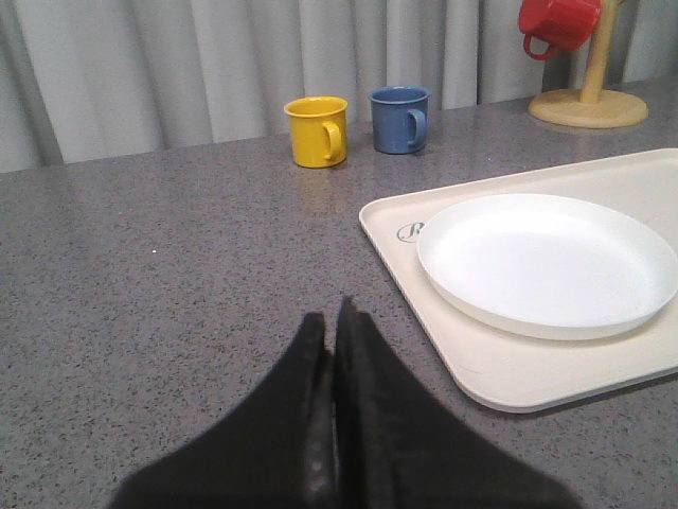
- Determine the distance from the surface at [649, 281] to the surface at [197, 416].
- 32.2 cm
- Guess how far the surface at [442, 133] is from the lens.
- 71.6 cm
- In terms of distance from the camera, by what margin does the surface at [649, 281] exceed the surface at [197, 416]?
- 6.7 cm
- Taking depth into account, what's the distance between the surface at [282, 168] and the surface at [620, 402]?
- 45.4 cm
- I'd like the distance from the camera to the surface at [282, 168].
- 64.5 cm
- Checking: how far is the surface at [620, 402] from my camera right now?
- 29.5 cm
